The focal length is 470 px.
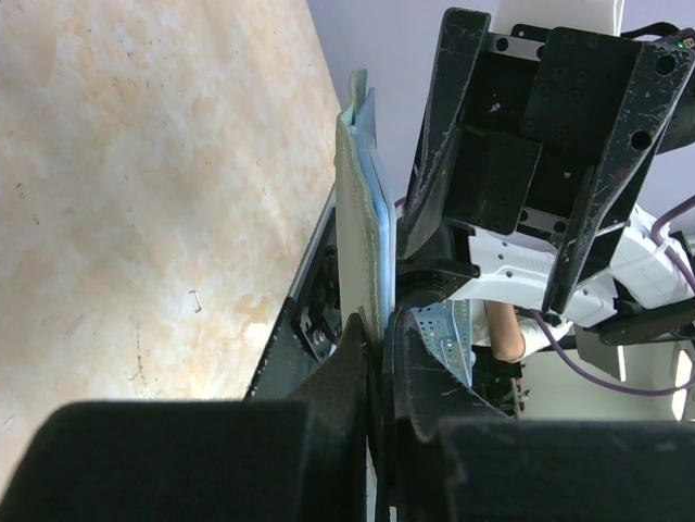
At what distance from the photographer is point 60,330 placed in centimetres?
22.0

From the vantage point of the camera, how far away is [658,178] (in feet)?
2.230

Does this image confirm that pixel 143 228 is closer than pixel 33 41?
No

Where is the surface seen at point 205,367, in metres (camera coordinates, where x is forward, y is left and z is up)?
(0.313, 0.091, -0.069)

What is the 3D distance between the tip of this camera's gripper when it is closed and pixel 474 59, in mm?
133

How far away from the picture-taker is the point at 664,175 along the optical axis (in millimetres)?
674

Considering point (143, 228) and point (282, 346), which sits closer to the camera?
point (143, 228)

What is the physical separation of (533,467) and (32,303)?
0.755 feet

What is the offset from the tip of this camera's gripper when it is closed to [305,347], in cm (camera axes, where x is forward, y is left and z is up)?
(29.5, 5.0, -6.1)

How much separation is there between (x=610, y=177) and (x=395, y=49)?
531mm

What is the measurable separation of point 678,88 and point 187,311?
0.283 meters

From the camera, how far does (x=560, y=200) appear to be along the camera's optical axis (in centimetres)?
23.1

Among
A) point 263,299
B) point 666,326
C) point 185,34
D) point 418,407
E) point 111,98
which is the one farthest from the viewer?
point 666,326

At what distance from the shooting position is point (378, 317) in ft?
0.392

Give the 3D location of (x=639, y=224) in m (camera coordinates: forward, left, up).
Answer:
(0.385, -0.252, 0.032)

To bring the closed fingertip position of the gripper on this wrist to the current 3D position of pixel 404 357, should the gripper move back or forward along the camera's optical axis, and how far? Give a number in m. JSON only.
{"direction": "back", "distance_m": 0.041}

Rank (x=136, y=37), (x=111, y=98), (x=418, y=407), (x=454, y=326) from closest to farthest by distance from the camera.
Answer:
(x=418, y=407) → (x=111, y=98) → (x=136, y=37) → (x=454, y=326)

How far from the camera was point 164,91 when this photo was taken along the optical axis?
1.008 feet

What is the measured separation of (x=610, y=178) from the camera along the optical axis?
180mm

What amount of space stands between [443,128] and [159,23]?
0.217 meters

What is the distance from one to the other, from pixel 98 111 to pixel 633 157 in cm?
26.0

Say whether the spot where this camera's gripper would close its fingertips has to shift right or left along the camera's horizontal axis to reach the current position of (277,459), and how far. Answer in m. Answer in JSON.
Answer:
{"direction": "left", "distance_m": 0.017}

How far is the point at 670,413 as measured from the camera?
4667 millimetres

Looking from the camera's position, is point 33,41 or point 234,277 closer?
point 33,41

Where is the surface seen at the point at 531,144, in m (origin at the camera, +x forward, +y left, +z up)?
(0.221, -0.089, 0.057)

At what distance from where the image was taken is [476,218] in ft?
0.792

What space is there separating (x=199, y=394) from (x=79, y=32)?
21.2 centimetres
